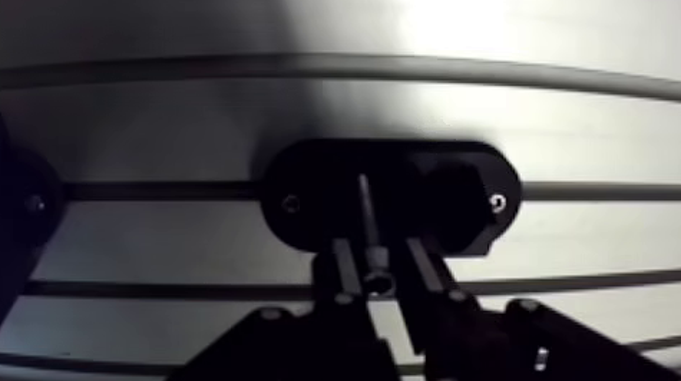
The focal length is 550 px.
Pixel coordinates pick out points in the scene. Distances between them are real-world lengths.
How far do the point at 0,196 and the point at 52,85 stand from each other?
1.89 inches

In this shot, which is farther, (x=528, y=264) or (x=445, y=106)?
(x=528, y=264)

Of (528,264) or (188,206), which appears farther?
(528,264)

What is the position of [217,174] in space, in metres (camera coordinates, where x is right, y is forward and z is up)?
(-0.047, 0.208, 0.006)

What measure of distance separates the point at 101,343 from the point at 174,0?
165 millimetres

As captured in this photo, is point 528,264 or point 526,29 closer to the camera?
point 526,29

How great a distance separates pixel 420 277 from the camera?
15.3 cm

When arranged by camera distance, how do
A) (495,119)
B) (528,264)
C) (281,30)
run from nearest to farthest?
(281,30) < (495,119) < (528,264)

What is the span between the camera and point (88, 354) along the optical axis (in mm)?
243

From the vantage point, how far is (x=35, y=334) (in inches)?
9.28

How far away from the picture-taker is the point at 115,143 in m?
0.198

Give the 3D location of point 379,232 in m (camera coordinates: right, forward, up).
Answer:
(0.013, 0.188, -0.014)

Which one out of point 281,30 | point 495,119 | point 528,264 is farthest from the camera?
point 528,264

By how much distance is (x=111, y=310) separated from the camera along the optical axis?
0.233 meters

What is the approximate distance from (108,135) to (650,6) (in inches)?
8.88

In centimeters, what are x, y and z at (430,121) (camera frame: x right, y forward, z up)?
(3.5, 20.7, 2.6)

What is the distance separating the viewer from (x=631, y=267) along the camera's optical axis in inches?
9.89

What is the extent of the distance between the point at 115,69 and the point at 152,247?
0.250 ft

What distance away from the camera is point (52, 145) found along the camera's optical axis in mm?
195

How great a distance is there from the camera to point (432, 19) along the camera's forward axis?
0.190m

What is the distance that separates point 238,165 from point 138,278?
7.1cm

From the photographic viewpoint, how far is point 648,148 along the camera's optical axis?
0.730 feet

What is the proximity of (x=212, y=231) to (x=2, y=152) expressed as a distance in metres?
0.092
